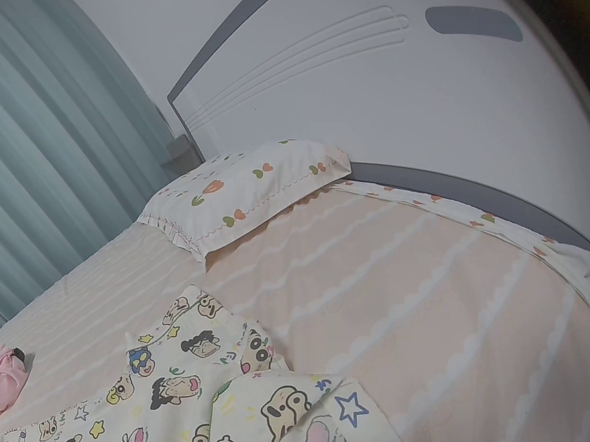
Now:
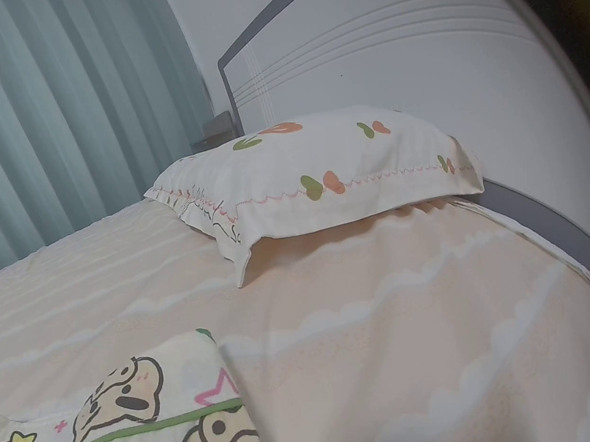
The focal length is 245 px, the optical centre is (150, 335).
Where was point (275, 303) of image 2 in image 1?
[217, 275]
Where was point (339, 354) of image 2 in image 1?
[236, 285]
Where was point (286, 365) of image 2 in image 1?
[220, 292]
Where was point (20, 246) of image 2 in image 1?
[39, 277]
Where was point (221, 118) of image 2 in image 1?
[180, 140]
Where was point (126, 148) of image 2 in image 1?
[108, 179]
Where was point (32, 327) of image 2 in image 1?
[110, 316]
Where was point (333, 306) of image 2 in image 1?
[237, 271]
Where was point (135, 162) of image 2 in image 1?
[117, 188]
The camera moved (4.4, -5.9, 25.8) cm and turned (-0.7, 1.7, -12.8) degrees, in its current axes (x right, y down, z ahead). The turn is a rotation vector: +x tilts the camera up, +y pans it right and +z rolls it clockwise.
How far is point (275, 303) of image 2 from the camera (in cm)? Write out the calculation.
In image 1: (217, 275)
Lens distortion: too large to triangulate
Depth by eye ~ 13.9 cm
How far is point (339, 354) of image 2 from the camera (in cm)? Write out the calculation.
In image 1: (236, 285)
Lens distortion: too large to triangulate
Depth by eye ~ 9.6 cm
